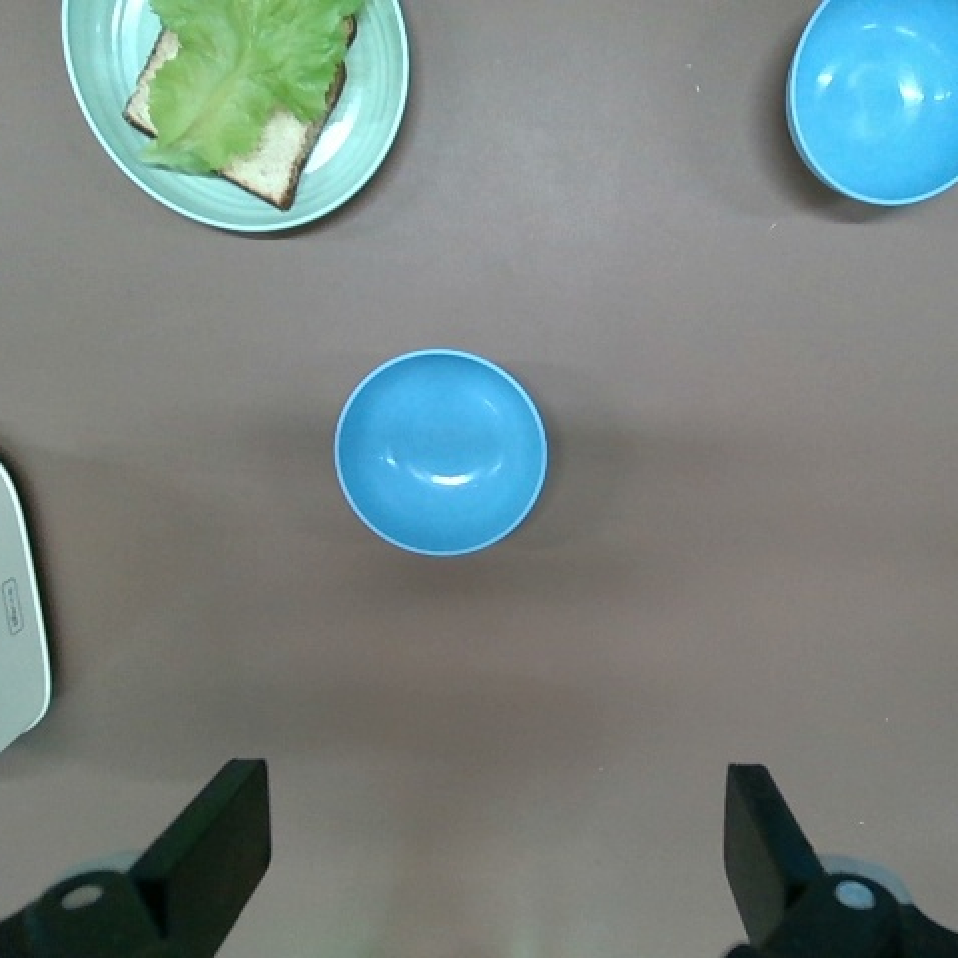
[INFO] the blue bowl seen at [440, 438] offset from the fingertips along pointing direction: 37.8 centimeters
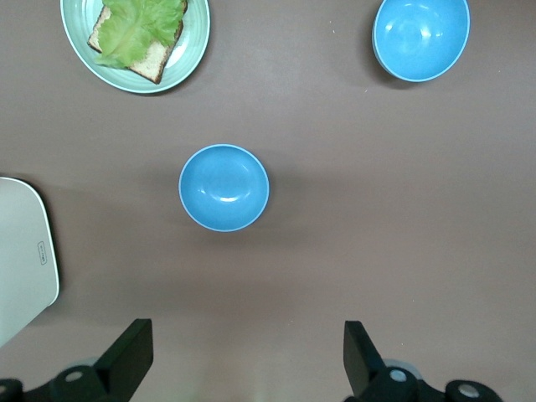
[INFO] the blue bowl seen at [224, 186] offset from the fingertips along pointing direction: 37.2 centimeters
